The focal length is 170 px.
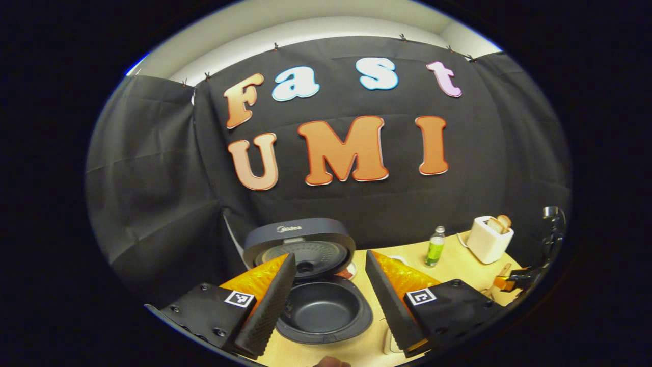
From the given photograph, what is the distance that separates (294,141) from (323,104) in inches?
9.32

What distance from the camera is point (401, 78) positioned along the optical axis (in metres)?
0.52

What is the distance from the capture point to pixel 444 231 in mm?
616

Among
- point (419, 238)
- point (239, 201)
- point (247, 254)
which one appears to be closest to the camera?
point (247, 254)

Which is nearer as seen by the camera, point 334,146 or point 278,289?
point 278,289

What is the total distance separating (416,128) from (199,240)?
49.76 inches

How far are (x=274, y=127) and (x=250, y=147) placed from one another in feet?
0.63

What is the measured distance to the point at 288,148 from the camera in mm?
730

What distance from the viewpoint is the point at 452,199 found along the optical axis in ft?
1.95

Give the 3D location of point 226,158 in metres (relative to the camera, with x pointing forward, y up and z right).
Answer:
(0.863, 0.187, -0.620)

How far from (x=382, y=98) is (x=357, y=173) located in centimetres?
38.9

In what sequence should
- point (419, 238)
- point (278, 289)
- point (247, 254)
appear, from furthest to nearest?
point (419, 238), point (247, 254), point (278, 289)

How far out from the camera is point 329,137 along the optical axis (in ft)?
2.18

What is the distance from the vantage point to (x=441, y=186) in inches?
23.45

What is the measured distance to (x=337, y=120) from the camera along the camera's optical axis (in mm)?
639

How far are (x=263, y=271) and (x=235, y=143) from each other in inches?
35.55

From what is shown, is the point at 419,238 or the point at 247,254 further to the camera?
the point at 419,238

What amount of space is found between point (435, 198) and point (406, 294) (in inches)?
27.91

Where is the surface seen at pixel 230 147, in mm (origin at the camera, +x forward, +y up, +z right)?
(810, 251, -560)

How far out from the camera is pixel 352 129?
626mm

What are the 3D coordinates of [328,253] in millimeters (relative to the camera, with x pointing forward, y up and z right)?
(332, -172, 5)

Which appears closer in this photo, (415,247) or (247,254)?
(247,254)

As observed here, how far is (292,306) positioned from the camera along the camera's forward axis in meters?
0.33
